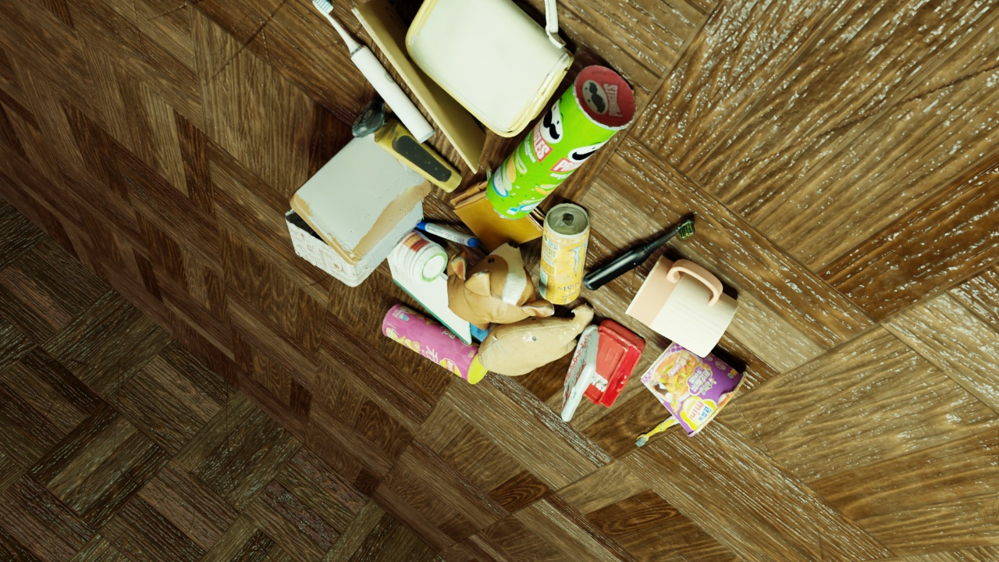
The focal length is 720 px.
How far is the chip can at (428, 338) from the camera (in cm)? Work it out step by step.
Edges: (385, 314), (486, 371)
Actual size across the view ≈ 21.8 cm
Size in the image = √((486 − 385)² + (371 − 314)²) = 116 px
Distance from the camera = focal length × actual size / size in the image = 720 × 21.8 / 116 = 135.3 cm
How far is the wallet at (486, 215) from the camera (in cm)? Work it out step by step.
Edges: (471, 186), (520, 244)
Actual size across the view ≈ 10.3 cm
Size in the image = √((520 − 471)² + (244 − 186)²) = 76 px
Distance from the camera = focal length × actual size / size in the image = 720 × 10.3 / 76 = 97.6 cm
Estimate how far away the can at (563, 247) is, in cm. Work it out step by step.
Edges: (568, 202), (558, 304)
Actual size across the view ≈ 13.5 cm
Size in the image = √((568 − 558)² + (304 − 202)²) = 102 px
Distance from the camera = focal length × actual size / size in the image = 720 × 13.5 / 102 = 95.3 cm
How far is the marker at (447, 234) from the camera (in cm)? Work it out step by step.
Edges: (418, 222), (479, 244)
Actual size across the view ≈ 9.8 cm
Size in the image = √((479 − 418)² + (244 − 222)²) = 65 px
Distance from the camera = focal length × actual size / size in the image = 720 × 9.8 / 65 = 108.6 cm
